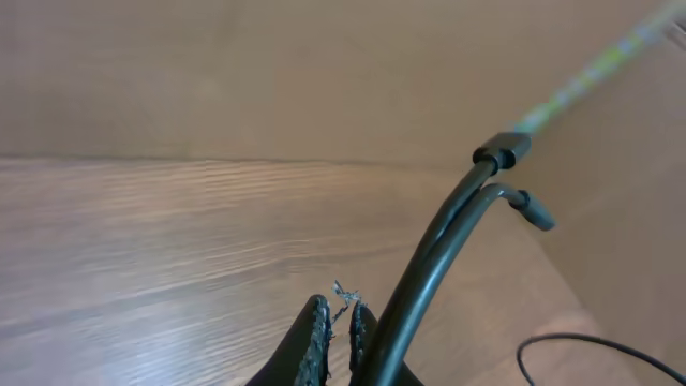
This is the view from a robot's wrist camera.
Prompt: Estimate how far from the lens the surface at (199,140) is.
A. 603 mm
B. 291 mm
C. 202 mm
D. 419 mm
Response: D

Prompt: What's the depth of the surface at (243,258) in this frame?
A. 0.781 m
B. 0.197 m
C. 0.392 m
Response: C

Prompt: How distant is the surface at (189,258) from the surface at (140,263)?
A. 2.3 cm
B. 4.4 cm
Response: B

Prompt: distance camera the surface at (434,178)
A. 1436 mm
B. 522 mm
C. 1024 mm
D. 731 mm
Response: D

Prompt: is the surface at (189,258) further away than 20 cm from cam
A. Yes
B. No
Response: A

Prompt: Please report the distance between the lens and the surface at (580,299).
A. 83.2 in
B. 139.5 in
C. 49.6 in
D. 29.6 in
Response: D

